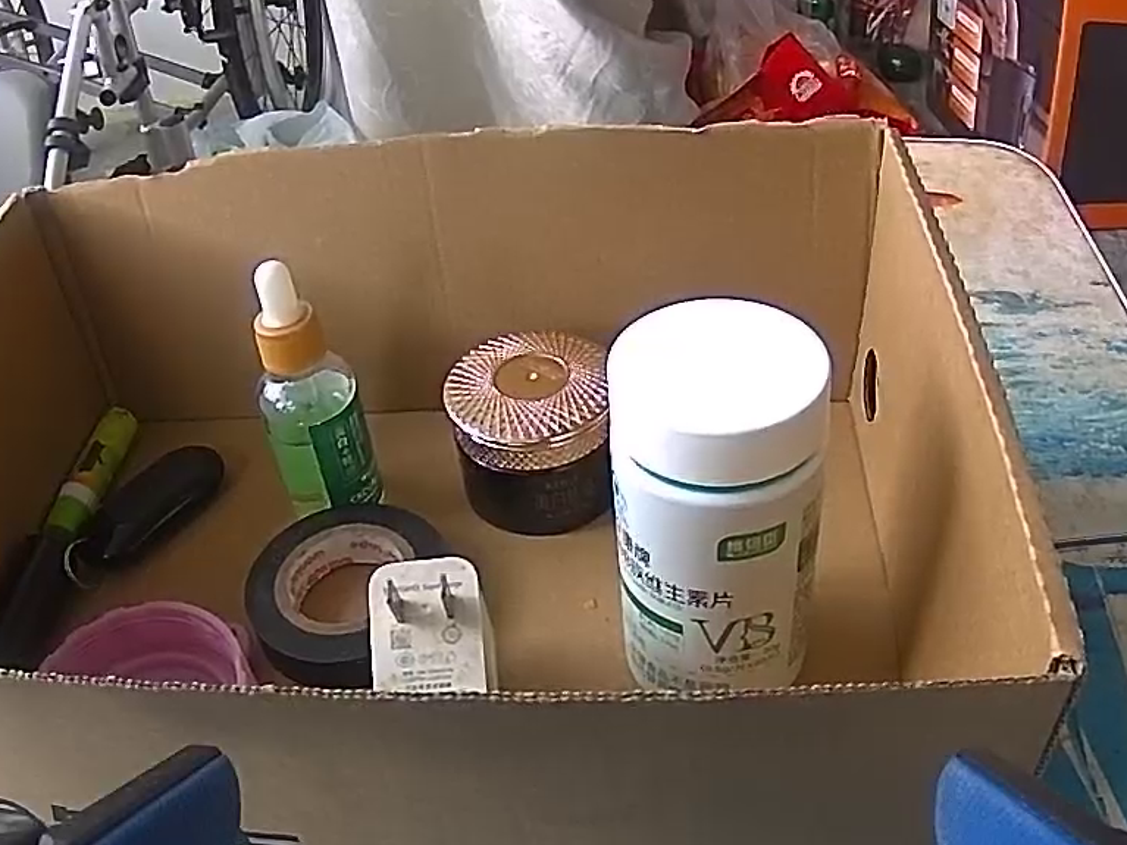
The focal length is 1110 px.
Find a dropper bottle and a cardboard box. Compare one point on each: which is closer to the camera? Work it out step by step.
Dropper bottle: pixel (319, 435), depth ~ 35.0 cm
Cardboard box: pixel (581, 800), depth ~ 21.2 cm
Depths: 21.2 < 35.0
Answer: cardboard box
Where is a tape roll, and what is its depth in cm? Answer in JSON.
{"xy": [319, 654], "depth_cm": 32.4}
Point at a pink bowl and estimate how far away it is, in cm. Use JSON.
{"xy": [165, 641], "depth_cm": 33.0}
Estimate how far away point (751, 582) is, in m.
0.276
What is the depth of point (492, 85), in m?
1.384
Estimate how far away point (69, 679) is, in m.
0.195
